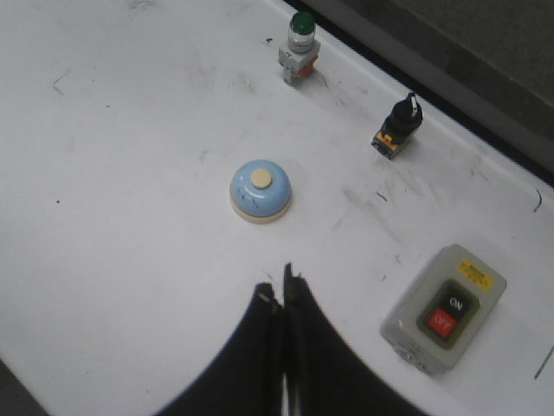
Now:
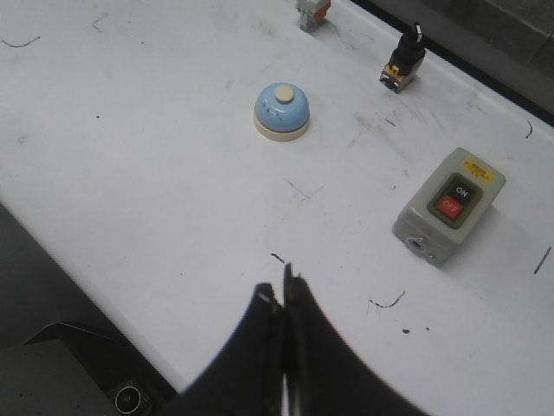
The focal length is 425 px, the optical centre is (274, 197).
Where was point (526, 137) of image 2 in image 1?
[535, 210]
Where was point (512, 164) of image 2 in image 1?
[517, 245]
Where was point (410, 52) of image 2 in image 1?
[404, 125]
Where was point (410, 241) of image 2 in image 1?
[399, 349]
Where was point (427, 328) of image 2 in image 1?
out of view
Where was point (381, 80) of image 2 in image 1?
[373, 144]
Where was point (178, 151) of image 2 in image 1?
[146, 240]
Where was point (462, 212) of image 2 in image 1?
[455, 329]
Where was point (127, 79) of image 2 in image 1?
[92, 152]
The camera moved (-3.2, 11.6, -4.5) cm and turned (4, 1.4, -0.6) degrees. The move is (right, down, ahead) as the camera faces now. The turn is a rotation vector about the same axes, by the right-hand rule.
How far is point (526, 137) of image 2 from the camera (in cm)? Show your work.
In image 1: (535, 210)
Lens distortion: small
Without the rotation = (535, 210) rotated by (-4, -1.4, 0.6) degrees = (522, 242)
Parallax in y = 242 - 137 = 105 px
Pixels from centre = 242 - 197 = 45 px
Depth = (focal length · move down - pixels from centre · move ahead) / parallax = (425 · 11.6 - 45 · (-4.5)) / 105 = (4930 - (-202.5)) / 105 = 5132.5 / 105 = 48.9 cm
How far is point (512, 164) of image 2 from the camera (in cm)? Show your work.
In image 1: (517, 245)
Lens distortion: small
Without the rotation = (517, 245) rotated by (-4, -1.4, 0.6) degrees = (505, 277)
Parallax in y = 277 - 164 = 113 px
Pixels from centre = 277 - 197 = 80 px
Depth = (focal length · move down - pixels from centre · move ahead) / parallax = (425 · 11.6 - 80 · (-4.5)) / 113 = (4930 - (-360)) / 113 = 5290 / 113 = 46.8 cm
